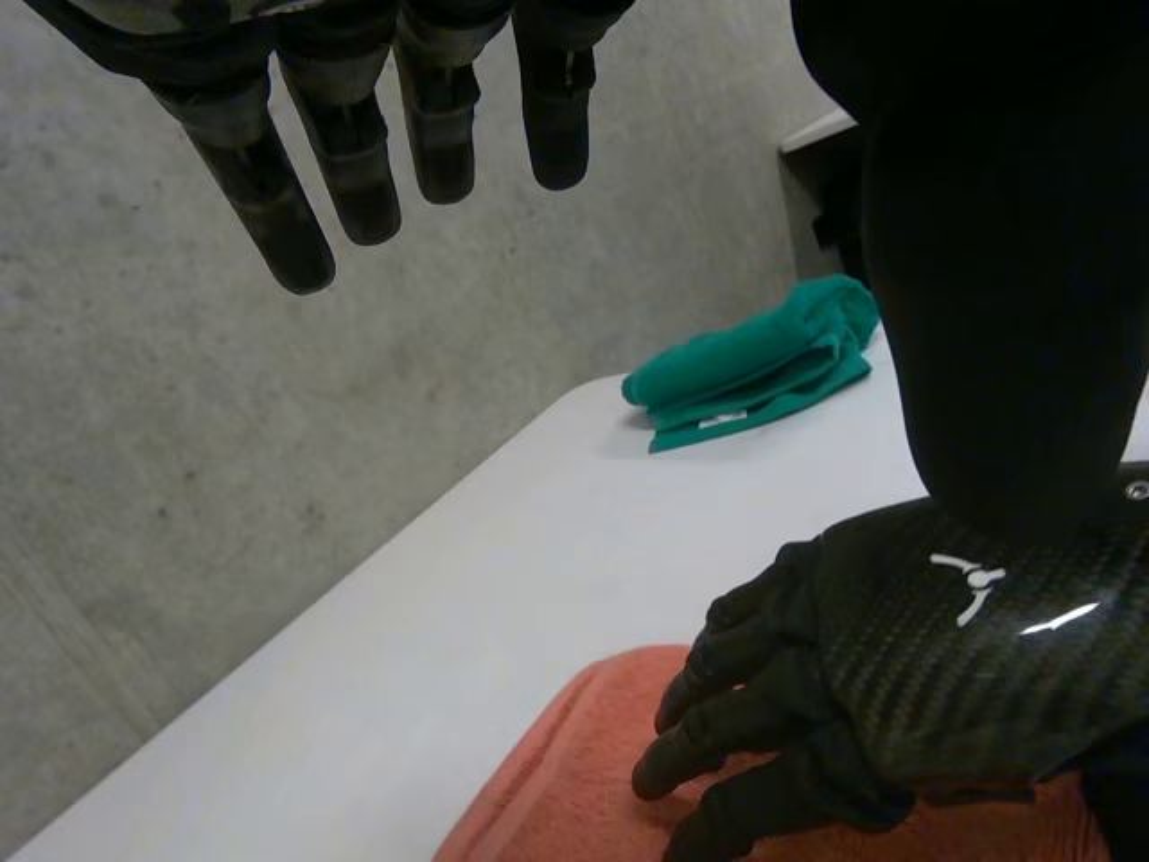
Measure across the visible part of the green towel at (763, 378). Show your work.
Real size ≈ 8.7 cm
Edge pixels: (738, 327), (782, 415)
Size in the image = sqrt((782 - 738)^2 + (415 - 327)^2) = 98 px
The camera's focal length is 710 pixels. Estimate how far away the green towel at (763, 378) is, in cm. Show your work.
Distance from the camera = focal length * real size / size in the image = 710 * 8.7 / 98 = 63.0 cm
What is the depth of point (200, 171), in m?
0.655
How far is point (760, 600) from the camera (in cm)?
23.4
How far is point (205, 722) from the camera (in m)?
0.559
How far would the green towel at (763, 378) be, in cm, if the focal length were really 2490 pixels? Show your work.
Distance from the camera = focal length * real size / size in the image = 2490 * 8.7 / 98 = 221.1 cm
